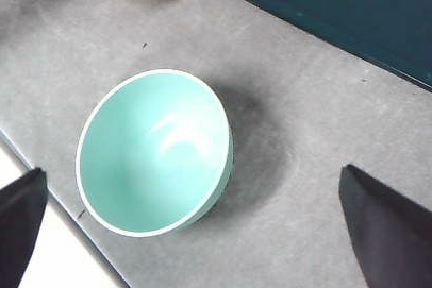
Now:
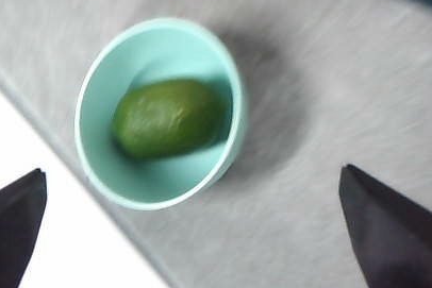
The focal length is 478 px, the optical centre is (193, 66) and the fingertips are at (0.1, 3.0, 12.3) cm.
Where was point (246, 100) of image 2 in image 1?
[232, 141]
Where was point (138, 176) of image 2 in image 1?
[130, 208]
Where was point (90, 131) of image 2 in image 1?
[89, 169]
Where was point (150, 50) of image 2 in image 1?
[147, 98]
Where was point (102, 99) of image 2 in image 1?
[101, 141]
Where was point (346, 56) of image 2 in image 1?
[318, 107]
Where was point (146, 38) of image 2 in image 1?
[144, 87]
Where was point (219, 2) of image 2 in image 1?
[209, 59]
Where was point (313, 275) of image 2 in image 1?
out of view
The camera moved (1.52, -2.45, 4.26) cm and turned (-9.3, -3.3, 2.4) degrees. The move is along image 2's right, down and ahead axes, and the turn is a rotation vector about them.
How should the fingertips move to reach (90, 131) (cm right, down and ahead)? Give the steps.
Same point in image 1: (89, 169)
Lens distortion: small
Corrected for the turn = (89, 169) rotated by (9.3, 3.3, -2.4) degrees = (122, 93)
Parallax in y = 93 − 131 = -38 px
Pixels from centre = 93 − 66 = 27 px
Depth = (focal length × move down − pixels from centre × move ahead) / parallax = (478 × (-2.45) − 27 × 4.26) / (-38) = (-1171.1 − 115.02) / (-38) = -1286.12 / (-38) = 33.8 cm
Right of the camera = (x − centre x) × depth / focal length = (90 − 193) × 33.8 / 478 = -7.3 cm
Down from the camera = (y − centre y) × depth / focal length = (131 − 66) × 33.8 / 478 = 4.6 cm
From the fingertips = (right, down, depth) − fingertips = (-7.3, 4.6, 33.8) − (0.1, 3.0, 12.3) = (-7.4, 1.6, 21.5) cm
Between the fingers? no
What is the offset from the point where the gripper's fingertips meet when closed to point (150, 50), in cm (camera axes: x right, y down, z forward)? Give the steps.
Same point in image 1: (147, 98)
Lens distortion: small
Corrected for the turn = (147, 98) rotated by (9.3, 3.3, -2.4) degrees = (174, 22)
Parallax in y = 22 − 50 = -28 px
Pixels from centre = 22 − 66 = -44 px
Depth = (focal length × move down − pixels from centre × move ahead) / parallax = (478 × (-2.45) − (-44) × 4.26) / (-28) = (-1171.1 − (-187.44)) / (-28) = -983.66 / (-28) = 35.1 cm
Right of the camera = (x − centre x) × depth / focal length = (150 − 193) × 35.1 / 478 = -3.2 cm
Down from the camera = (y − centre y) × depth / focal length = (50 − 66) × 35.1 / 478 = -1.2 cm
From the fingertips = (right, down, depth) − fingertips = (-3.2, -1.2, 35.1) − (0.1, 3.0, 12.3) = (-3.3, -4.2, 22.8) cm
Between the fingers? no
